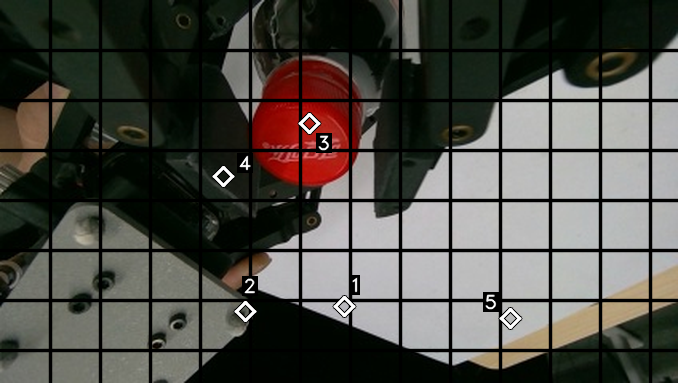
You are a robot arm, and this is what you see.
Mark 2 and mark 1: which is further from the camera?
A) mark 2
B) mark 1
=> B)
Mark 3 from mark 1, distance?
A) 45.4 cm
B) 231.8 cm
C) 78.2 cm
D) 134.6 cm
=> A)
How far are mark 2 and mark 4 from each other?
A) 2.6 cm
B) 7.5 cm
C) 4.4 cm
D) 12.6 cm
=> C)
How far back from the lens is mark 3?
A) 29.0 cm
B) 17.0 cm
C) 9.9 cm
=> C)
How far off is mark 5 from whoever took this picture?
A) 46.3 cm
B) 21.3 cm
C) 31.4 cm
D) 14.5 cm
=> A)
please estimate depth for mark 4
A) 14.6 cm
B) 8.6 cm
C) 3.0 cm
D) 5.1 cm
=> B)
